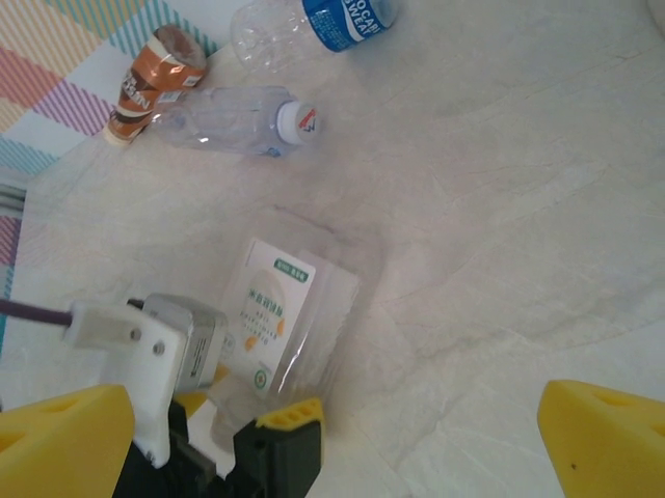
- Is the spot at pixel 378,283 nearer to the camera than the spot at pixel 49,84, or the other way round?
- The spot at pixel 378,283
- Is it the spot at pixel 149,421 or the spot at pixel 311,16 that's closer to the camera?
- The spot at pixel 149,421
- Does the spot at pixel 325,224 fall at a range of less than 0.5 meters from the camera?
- Yes
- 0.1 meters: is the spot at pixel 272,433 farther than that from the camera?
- Yes
